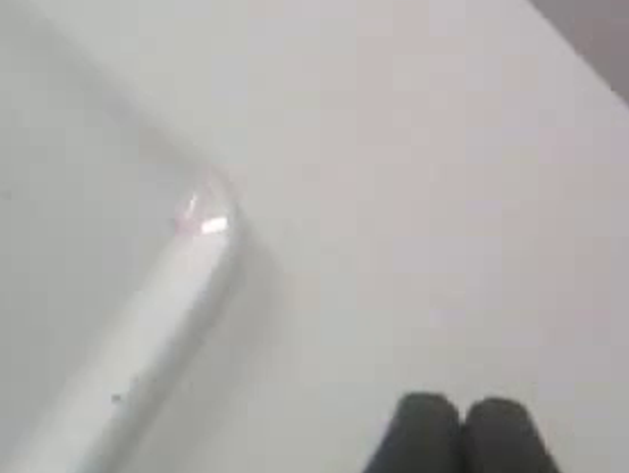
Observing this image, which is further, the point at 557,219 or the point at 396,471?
the point at 557,219

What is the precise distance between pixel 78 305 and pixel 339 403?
3.80 inches

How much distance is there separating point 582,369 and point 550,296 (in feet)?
0.115

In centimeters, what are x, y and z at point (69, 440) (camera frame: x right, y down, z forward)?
(-6.6, 5.5, 32.2)

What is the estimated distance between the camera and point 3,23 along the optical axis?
1.241 feet

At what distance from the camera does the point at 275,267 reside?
40.2 centimetres

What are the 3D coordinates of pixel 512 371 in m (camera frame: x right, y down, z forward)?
(0.080, 0.055, 0.452)

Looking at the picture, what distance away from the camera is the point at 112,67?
401 mm

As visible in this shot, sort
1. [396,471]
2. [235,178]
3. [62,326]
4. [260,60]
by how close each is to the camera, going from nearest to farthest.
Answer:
1. [396,471]
2. [62,326]
3. [235,178]
4. [260,60]

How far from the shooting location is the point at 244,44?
1.475 ft

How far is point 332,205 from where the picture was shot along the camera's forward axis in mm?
434

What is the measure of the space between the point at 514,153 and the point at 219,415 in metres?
0.233

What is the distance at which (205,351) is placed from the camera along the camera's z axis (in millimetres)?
367

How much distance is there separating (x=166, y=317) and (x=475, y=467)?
0.267 metres

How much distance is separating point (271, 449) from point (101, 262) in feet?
0.259

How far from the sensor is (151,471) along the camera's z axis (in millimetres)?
335

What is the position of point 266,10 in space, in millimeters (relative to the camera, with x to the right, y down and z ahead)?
(-20, -94, 469)

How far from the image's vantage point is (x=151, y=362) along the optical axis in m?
0.348

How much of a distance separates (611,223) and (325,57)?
0.178m

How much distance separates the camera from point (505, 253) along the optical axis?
1.598ft

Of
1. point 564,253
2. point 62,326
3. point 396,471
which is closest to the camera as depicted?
point 396,471

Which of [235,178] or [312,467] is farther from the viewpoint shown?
[235,178]

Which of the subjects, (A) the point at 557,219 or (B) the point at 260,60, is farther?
(A) the point at 557,219
